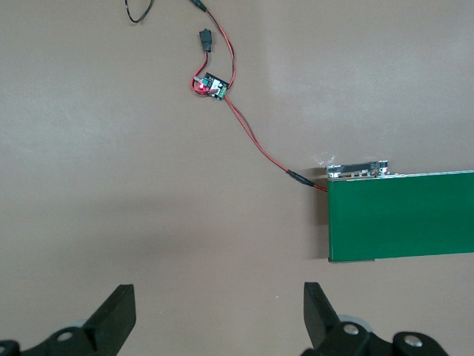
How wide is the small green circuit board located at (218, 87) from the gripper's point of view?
1.9 inches.
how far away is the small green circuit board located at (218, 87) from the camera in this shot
21.3 inches.
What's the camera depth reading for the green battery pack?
20.0 inches.
